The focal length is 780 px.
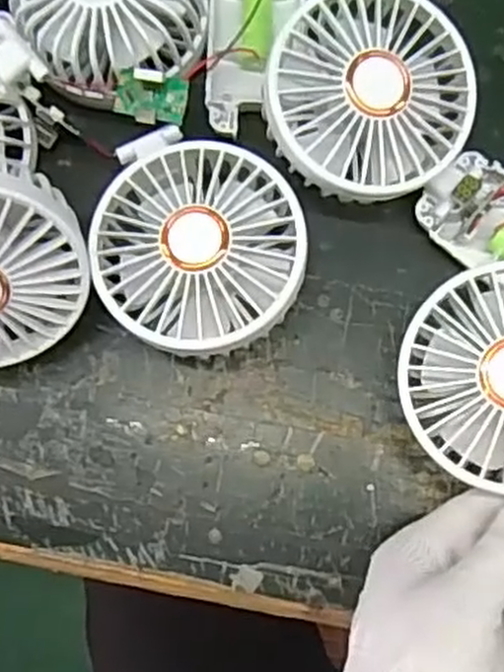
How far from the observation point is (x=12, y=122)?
1.122 feet

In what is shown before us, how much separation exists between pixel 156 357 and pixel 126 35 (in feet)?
0.463

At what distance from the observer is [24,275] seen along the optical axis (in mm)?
309

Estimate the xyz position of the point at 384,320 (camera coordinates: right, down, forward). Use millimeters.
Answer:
(59, -7, 345)

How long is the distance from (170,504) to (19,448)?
71 mm

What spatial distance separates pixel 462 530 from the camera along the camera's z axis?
0.962 feet

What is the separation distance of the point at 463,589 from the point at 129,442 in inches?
6.08

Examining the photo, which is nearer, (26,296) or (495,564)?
(495,564)

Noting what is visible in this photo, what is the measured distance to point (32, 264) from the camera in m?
0.308

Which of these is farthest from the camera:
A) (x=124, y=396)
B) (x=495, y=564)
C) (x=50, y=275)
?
(x=124, y=396)

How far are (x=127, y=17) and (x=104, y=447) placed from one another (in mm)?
187

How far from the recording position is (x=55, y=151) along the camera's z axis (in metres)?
0.370

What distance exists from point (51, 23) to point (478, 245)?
0.210m

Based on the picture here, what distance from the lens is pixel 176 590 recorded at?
12.94 inches

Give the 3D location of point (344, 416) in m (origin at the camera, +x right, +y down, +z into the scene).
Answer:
(0.040, 0.035, 0.337)

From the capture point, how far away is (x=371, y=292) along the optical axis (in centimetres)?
34.9

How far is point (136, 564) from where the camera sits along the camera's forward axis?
33.2 cm

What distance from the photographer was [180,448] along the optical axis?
13.40 inches

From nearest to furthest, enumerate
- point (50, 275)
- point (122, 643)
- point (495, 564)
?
point (495, 564)
point (50, 275)
point (122, 643)

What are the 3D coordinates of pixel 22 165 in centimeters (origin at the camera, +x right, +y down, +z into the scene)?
(-10.2, -7.6, 34.9)

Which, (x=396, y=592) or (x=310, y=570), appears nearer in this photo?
(x=396, y=592)

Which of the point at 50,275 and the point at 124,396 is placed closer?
the point at 50,275

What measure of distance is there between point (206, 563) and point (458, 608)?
11.5 centimetres
